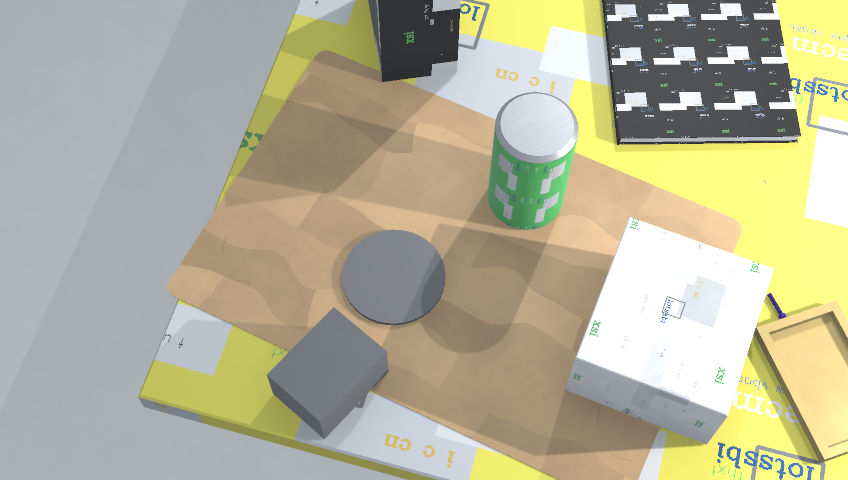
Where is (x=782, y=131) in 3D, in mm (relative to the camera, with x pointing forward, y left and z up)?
(1056, -322, 97)

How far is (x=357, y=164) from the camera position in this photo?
3.450ft

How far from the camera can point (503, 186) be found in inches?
38.18

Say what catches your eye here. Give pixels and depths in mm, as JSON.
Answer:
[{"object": "can", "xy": [531, 159], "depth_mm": 916}, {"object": "coaster", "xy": [393, 277], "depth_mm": 997}]

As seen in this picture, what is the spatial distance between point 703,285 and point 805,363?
125 millimetres

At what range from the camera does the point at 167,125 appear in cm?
218.1

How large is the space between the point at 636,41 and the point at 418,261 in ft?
0.995

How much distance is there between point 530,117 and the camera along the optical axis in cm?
93.0

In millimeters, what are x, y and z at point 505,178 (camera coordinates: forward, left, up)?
(956, -66, 50)

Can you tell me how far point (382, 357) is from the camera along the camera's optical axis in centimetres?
92.3

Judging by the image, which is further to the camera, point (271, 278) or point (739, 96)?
point (739, 96)

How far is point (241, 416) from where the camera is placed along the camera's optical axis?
37.29 inches

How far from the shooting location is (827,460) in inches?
36.64

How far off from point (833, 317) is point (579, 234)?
0.726 feet

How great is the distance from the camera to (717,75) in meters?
1.083

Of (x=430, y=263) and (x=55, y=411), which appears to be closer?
(x=430, y=263)

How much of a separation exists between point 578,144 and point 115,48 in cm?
143.0

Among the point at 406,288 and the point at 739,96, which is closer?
the point at 406,288
